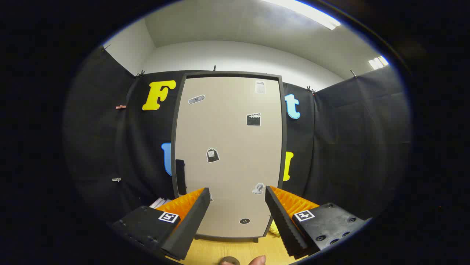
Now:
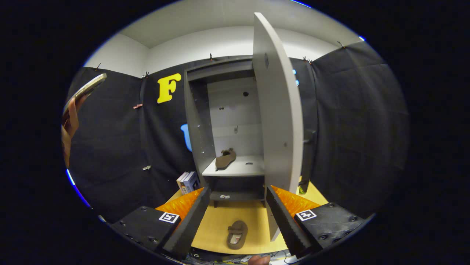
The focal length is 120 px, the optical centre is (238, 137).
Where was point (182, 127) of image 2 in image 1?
[163, 145]
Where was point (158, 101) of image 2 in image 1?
[144, 107]
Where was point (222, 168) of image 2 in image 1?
hidden
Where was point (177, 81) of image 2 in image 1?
[170, 89]
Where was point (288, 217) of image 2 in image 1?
on the gripper
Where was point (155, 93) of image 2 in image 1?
[142, 97]
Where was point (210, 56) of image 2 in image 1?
[214, 68]
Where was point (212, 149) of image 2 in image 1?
hidden
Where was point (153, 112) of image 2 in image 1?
[135, 119]
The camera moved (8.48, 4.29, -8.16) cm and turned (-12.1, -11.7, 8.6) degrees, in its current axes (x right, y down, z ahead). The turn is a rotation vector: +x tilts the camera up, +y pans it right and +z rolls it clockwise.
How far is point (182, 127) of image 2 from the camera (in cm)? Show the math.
Match in image 1: (163, 145)
Lens distortion: too large to triangulate
Depth by eye ≈ 92.9 cm
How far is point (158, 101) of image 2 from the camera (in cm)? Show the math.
Match in image 1: (144, 107)
Lens distortion: too large to triangulate
Depth by eye ≈ 87.9 cm
